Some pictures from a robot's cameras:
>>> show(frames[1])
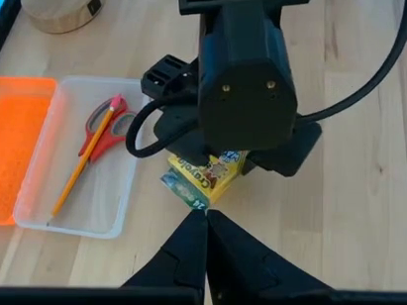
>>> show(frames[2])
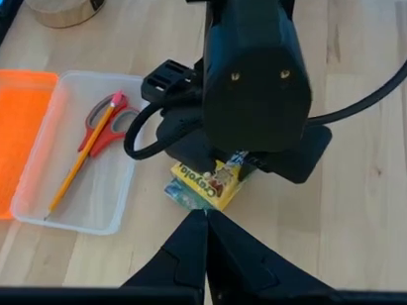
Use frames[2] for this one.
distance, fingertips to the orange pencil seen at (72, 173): 33.6 centimetres.
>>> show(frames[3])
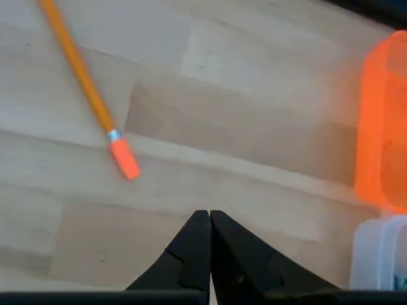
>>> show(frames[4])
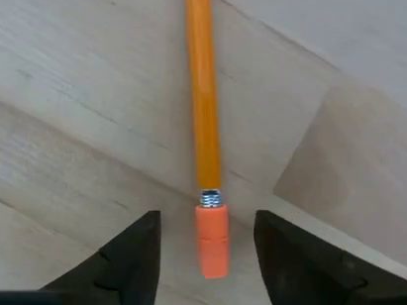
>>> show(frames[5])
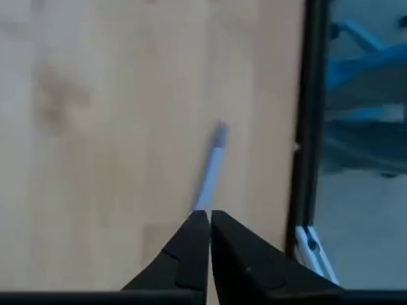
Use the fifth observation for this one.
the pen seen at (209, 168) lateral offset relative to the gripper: Right: 2.0 centimetres.
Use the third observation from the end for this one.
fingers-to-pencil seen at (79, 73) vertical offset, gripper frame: Up: 4.5 centimetres.
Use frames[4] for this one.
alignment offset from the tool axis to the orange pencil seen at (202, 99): Left: 0.2 centimetres; up: 4.2 centimetres.
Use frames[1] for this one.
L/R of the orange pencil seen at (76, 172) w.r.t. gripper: Left.
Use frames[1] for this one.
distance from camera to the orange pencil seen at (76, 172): 41.5 centimetres.
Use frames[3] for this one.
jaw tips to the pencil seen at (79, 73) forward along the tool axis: 10.9 centimetres.
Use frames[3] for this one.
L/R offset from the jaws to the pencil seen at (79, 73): Left: 7.0 centimetres.
